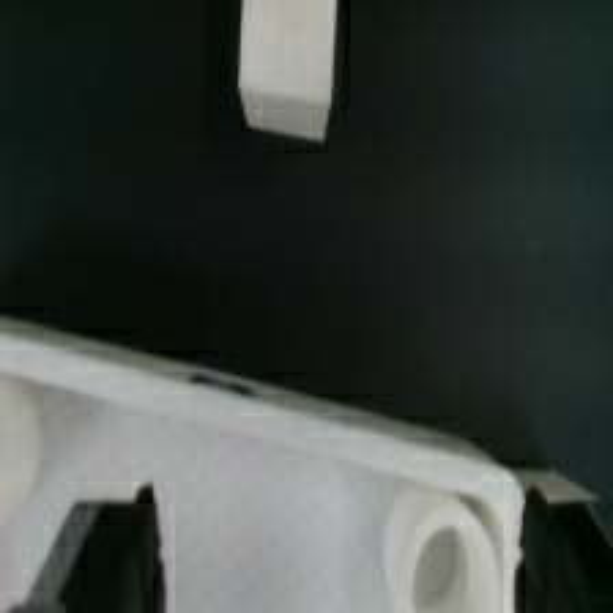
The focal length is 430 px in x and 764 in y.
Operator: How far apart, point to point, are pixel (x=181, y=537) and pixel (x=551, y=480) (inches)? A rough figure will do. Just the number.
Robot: 6
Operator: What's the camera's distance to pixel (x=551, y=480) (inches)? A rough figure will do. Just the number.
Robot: 7
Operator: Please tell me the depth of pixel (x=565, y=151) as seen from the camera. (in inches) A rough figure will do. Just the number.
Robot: 7
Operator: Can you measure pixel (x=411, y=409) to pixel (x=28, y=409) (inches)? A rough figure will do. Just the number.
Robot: 6
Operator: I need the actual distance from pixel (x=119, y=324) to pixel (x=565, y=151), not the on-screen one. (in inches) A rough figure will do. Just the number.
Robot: 7
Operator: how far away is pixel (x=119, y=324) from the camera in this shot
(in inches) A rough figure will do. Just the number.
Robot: 7
